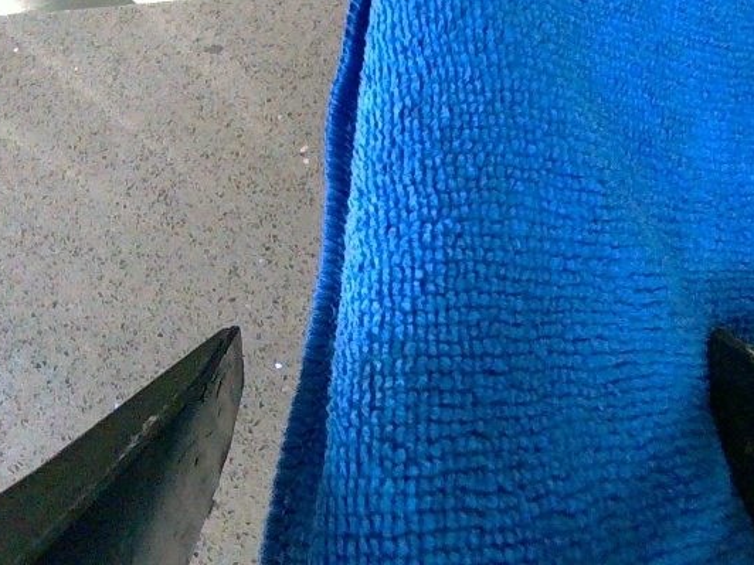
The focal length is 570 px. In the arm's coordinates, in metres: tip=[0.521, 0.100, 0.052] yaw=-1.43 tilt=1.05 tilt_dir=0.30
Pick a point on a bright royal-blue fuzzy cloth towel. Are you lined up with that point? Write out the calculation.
Bright royal-blue fuzzy cloth towel: pixel (564, 181)
Spot straight below the gripper: (464, 353)
Gap right in the picture ~ 0.020 m
Gap up in the picture ~ 0.018 m
Picture right, in the arm's axes = (cos(yaw), sin(yaw)) = (cos(-1.43), sin(-1.43)) = (0.140, -0.990)
Picture up, in the arm's axes = (-sin(yaw), cos(yaw)) = (0.990, 0.140)
Move = gap right * picture right + gap up * picture up = 0.020 * (0.140, -0.990) + 0.018 * (0.990, 0.140) = (0.021, -0.017) m
Target = tip + move = (0.521, 0.100) + (0.021, -0.017) = (0.542, 0.083) m
Length of the move = sqrt(0.021**2 + (-0.017)**2) = 0.027 m
Lined up (within 0.02 m)? 0.027 >= 0.02, so no
